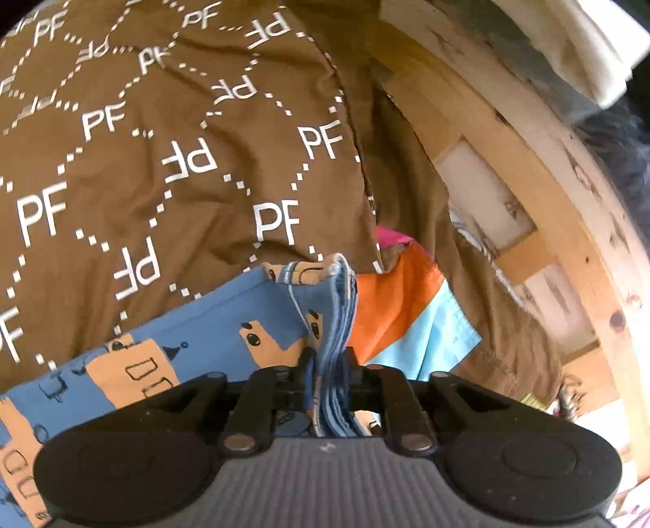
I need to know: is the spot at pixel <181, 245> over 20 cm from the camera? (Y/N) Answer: N.
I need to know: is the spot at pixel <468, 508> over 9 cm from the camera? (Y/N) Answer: N.
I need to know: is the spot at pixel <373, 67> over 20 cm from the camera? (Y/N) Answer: Y.
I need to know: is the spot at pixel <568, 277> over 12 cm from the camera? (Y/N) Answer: Y.
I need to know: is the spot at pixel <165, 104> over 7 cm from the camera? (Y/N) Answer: Y.
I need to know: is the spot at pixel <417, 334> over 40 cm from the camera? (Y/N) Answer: N.
